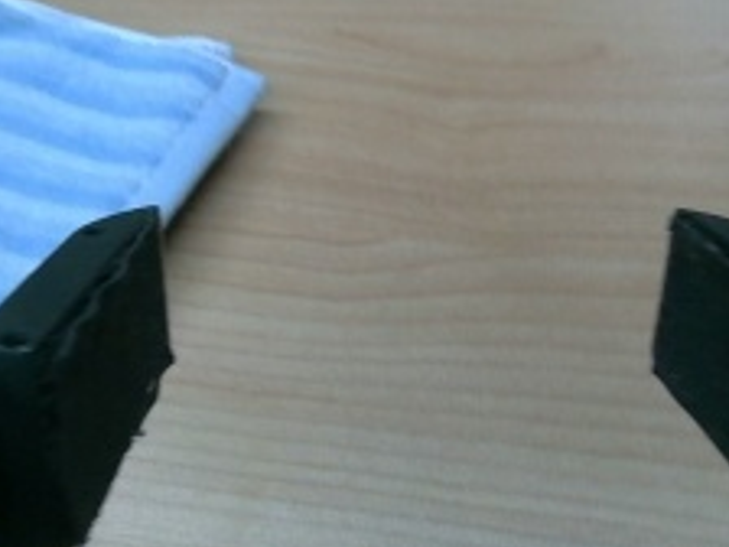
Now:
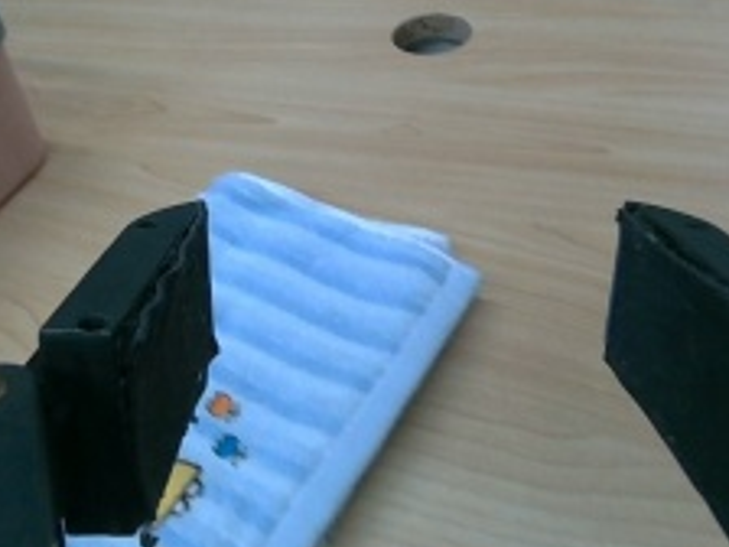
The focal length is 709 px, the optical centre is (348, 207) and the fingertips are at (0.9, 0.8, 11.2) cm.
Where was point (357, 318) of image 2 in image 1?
[114, 135]
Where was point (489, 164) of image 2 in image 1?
out of view
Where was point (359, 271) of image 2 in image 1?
[119, 85]
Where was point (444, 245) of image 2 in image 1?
[224, 52]
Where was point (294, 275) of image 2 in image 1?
[40, 97]
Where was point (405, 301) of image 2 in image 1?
[170, 109]
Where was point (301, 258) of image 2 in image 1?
[48, 79]
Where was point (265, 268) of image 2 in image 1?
[4, 94]
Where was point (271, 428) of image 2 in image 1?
[0, 267]
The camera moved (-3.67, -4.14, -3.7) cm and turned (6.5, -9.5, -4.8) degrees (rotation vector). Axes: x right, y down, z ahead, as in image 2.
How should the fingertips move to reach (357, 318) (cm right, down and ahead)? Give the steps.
Match in image 1: (114, 135)
Lens distortion: small
Without the rotation = (114, 135) rotated by (-6.5, 9.5, 4.8) degrees = (243, 203)
Parallax in y = 203 - 318 = -115 px
Pixels from centre = 203 - 207 = -4 px
Depth = (focal length * move down - pixels from centre * move ahead) / parallax = (709 * (-4.14) - (-4) * (-3.7)) / (-115) = (-2935.26 - 14.8) / (-115) = -2950.06 / (-115) = 25.7 cm
Right of the camera = (x - centre x) * depth / focal length = (357 - 348) * 25.7 / 709 = 0.3 cm
Down from the camera = (y - centre y) * depth / focal length = (318 - 207) * 25.7 / 709 = 4.0 cm
From the fingertips = (right, down, depth) - fingertips = (0.3, 4.0, 25.7) - (0.9, 0.8, 11.2) = (-0.6, 3.2, 14.5) cm
Would closing now pinch that exact spot? no
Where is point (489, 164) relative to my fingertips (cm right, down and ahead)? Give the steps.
Match in image 1: out of view, so can't triangulate
Depth: about 33.9 cm
Right of the camera = (x - centre x) * depth / focal length = (489 - 348) * 33.9 / 709 = 6.7 cm
Down from the camera = (y - centre y) * depth / focal length = (164 - 207) * 33.9 / 709 = -2.1 cm
From the fingertips = (right, down, depth) - fingertips = (6.7, -2.1, 33.9) - (0.9, 0.8, 11.2) = (5.8, -2.9, 22.7) cm
Would closing now pinch that exact spot? no
